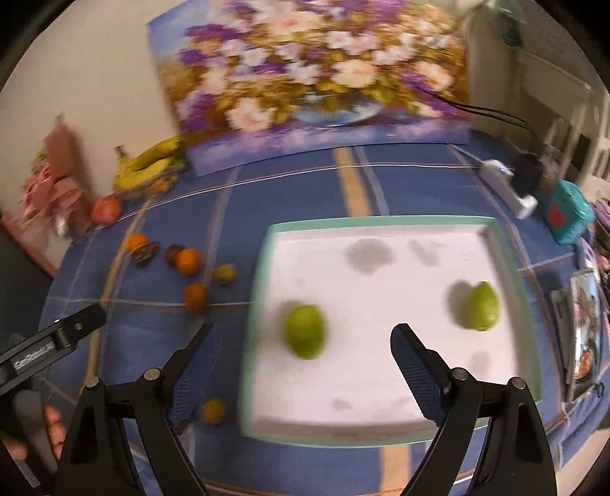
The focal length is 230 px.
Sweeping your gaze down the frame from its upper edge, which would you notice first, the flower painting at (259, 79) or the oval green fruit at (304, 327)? The flower painting.
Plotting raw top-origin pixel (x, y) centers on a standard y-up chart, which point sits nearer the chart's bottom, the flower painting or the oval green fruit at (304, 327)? The flower painting.
